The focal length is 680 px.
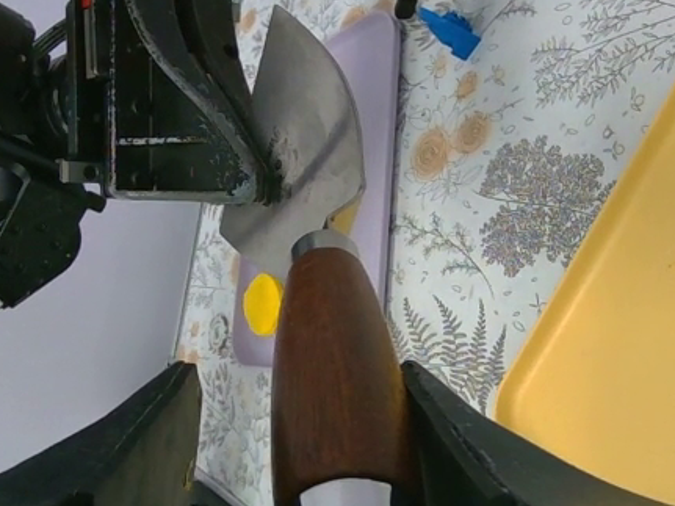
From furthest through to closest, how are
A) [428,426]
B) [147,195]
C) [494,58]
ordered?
[494,58] → [147,195] → [428,426]

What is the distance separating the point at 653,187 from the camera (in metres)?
0.37

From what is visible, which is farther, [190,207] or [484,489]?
[190,207]

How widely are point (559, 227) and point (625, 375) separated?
9.8 cm

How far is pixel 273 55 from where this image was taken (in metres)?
0.24

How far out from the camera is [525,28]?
47.1cm

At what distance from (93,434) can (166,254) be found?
0.83 m

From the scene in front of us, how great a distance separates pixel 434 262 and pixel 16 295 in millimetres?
282

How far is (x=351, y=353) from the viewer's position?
0.13 meters

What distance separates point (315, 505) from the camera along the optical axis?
4.01 inches

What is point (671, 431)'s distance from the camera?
13.46 inches

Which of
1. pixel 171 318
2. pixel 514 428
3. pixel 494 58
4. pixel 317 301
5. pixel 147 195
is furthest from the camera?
pixel 171 318

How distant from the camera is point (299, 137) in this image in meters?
0.24

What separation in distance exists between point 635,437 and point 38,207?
335 millimetres

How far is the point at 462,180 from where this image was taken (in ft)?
1.61

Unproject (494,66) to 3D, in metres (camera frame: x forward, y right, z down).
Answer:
(0.487, 0.108, -0.129)

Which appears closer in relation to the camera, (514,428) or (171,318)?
(514,428)

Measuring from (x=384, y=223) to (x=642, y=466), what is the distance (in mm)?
260

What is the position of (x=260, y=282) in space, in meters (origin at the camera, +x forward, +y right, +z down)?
(0.668, -0.077, 0.030)

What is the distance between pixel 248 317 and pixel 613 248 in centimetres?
38.5

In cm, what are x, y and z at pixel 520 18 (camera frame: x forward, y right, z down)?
(47.6, 12.3, -15.9)

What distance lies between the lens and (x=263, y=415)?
643 millimetres

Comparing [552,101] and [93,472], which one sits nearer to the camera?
[93,472]
